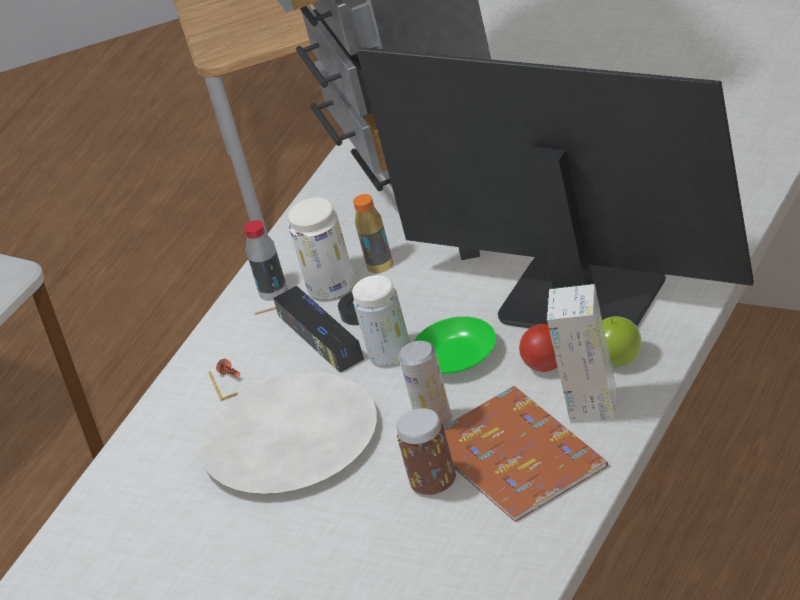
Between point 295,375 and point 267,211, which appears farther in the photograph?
point 267,211

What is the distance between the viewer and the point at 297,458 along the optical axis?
12.399ft

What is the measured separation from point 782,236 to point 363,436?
4.584 ft

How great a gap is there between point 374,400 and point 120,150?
223.0cm

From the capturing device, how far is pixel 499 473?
365.3 centimetres

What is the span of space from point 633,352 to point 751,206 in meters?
0.401

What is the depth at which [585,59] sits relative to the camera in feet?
14.617

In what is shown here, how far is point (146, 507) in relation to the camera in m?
3.770

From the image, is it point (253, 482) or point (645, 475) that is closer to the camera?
point (253, 482)

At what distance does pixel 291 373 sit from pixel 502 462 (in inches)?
16.79

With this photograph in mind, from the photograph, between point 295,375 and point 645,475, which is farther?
point 645,475

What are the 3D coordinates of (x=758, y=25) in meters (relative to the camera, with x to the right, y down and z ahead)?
(0.602, -0.461, 4.426)

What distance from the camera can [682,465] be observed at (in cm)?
472.3

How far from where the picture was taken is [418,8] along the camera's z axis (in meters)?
3.927

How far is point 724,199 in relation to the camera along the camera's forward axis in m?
3.683

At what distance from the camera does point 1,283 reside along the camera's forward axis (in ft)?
15.763

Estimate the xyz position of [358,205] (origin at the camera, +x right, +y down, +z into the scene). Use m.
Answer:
(-0.063, -0.144, 4.029)
